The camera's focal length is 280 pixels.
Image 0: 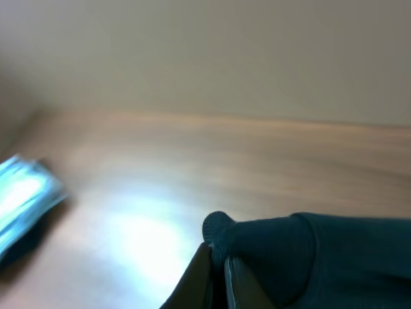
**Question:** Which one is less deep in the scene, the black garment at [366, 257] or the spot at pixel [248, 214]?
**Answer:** the black garment at [366, 257]

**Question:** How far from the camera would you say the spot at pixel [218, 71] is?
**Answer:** approx. 546 millimetres

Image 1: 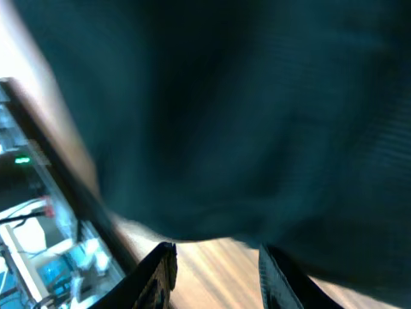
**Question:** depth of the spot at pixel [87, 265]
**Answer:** approx. 370 millimetres

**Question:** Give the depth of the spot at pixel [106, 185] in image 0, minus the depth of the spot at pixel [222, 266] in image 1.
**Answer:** 495 millimetres

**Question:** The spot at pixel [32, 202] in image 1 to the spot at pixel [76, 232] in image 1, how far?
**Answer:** approx. 62 millimetres

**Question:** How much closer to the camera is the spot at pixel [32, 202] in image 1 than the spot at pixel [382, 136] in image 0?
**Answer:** 184 millimetres

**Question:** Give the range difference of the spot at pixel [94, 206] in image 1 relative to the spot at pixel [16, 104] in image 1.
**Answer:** approx. -48 millimetres

